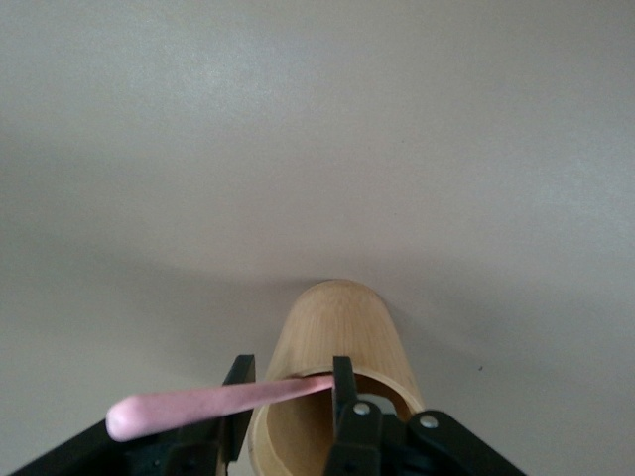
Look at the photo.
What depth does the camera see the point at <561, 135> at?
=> 0.254 m
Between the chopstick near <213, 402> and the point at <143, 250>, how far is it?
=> 0.208 m
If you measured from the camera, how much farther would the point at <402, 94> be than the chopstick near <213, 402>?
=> 0.149 m
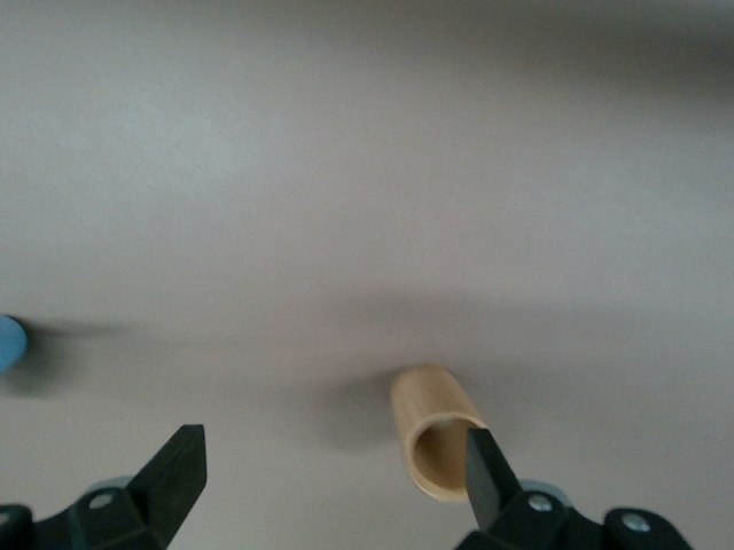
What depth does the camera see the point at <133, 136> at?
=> 0.443 m
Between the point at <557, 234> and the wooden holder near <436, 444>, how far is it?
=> 0.260 m
